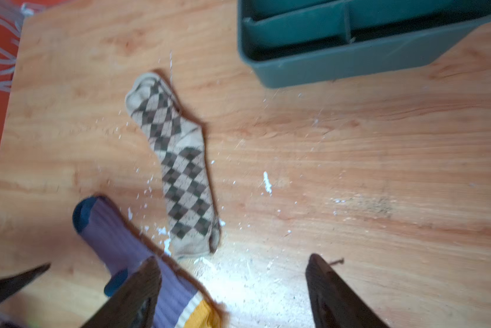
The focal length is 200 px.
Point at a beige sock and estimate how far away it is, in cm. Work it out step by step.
Position in the image: (174, 136)
Endpoints: (148, 72), (207, 253)
Size in the image = √((207 - 148)² + (253 - 72)²) = 190 px
True size ≈ 30.3 cm
Distance from the camera = focal length · true size / size in the image = 200 · 30.3 / 190 = 31.9 cm
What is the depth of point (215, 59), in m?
0.343
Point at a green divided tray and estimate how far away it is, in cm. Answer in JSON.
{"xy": [320, 29], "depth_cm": 25.2}
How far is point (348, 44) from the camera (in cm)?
19.6
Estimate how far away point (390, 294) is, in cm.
22.1
